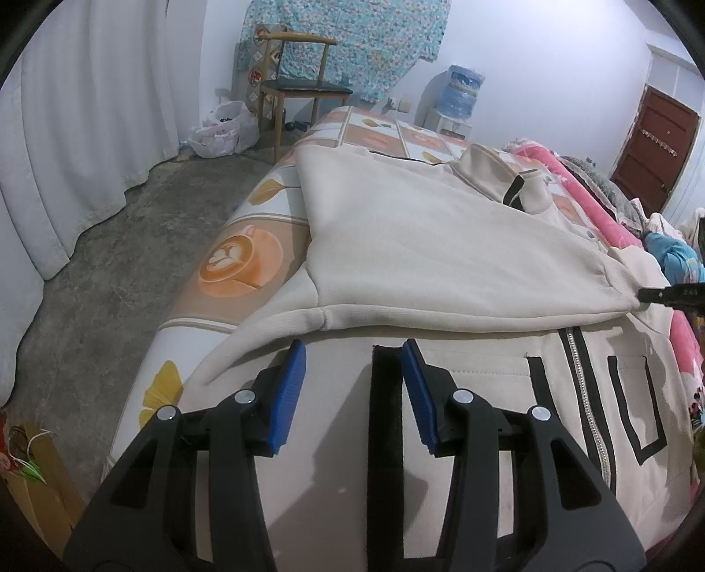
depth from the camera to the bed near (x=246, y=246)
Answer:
~173 mm
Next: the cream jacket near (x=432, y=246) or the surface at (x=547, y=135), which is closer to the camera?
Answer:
The cream jacket near (x=432, y=246)
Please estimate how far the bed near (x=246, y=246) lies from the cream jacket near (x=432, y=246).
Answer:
~127 mm
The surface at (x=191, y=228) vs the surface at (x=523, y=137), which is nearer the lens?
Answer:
The surface at (x=191, y=228)
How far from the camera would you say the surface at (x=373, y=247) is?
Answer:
~166 mm
